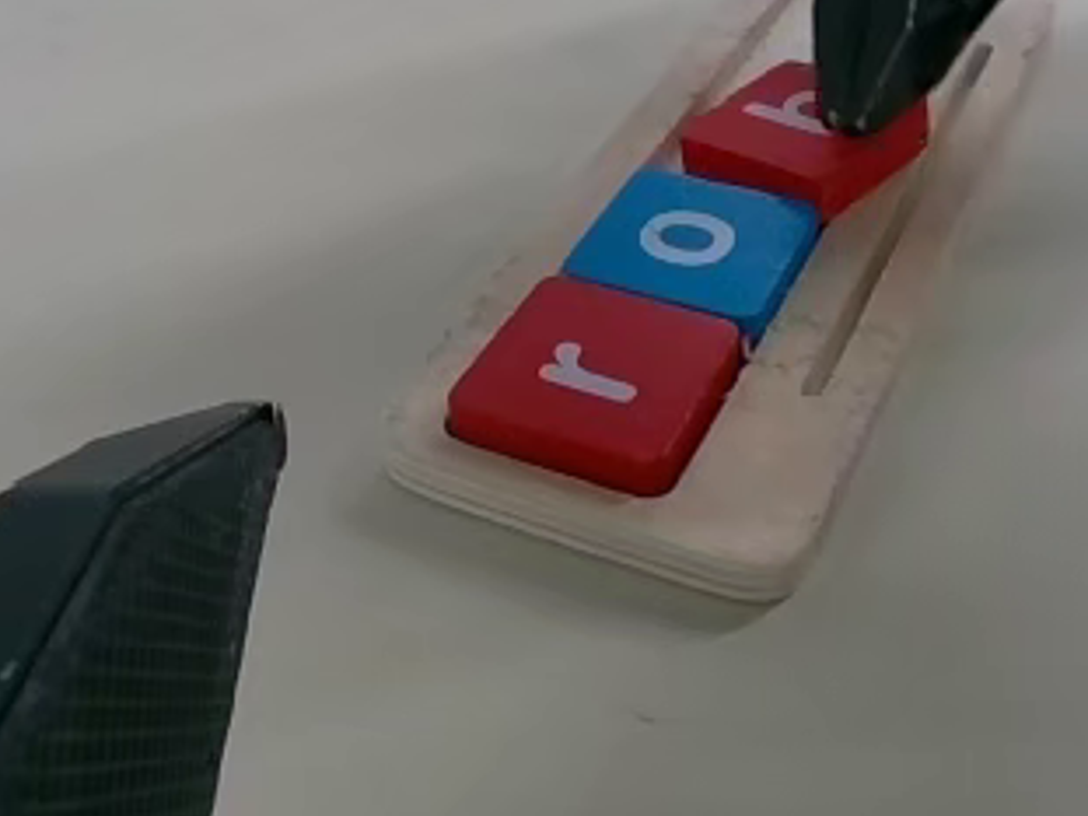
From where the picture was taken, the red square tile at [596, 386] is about 7.6 in away.
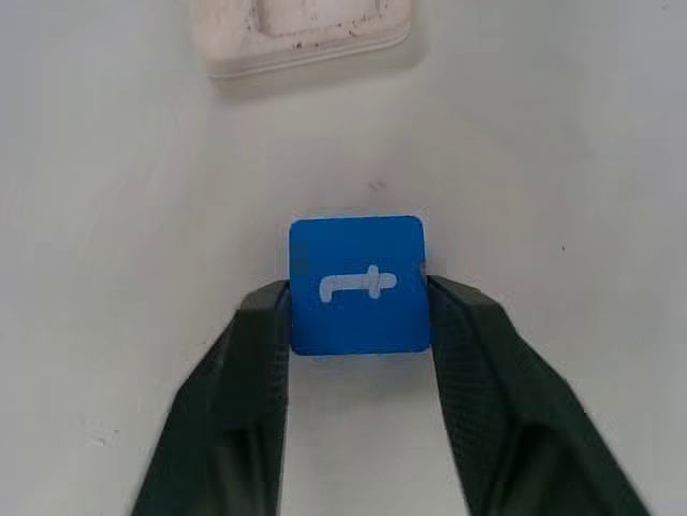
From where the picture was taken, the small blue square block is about 3.9 in away.
